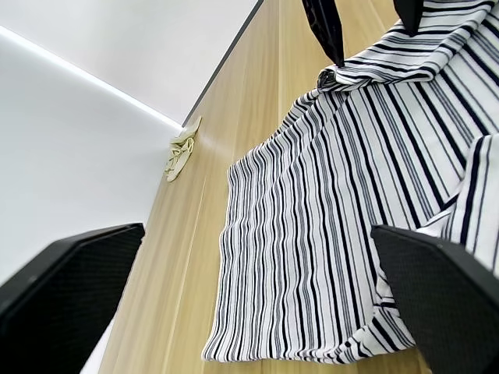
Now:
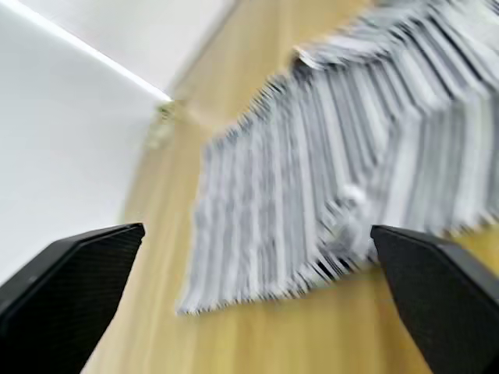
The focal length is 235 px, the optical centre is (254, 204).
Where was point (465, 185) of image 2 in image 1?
hidden
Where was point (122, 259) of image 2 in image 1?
on the gripper
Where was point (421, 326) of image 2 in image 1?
on the gripper
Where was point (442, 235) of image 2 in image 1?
hidden
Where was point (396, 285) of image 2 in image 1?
on the gripper
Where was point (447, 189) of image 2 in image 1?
hidden
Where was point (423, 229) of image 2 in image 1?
hidden
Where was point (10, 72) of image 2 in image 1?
[45, 115]
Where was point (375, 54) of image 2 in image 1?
moved
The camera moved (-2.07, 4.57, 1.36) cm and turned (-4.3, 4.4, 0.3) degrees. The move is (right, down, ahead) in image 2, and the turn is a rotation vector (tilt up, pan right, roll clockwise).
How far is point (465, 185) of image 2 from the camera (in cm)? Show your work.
Same point in image 1: hidden, so can't triangulate
Depth ≈ 13.7 cm
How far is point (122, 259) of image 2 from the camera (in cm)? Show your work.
Same point in image 1: it moves with the camera, so can't triangulate
Depth ≈ 8.1 cm
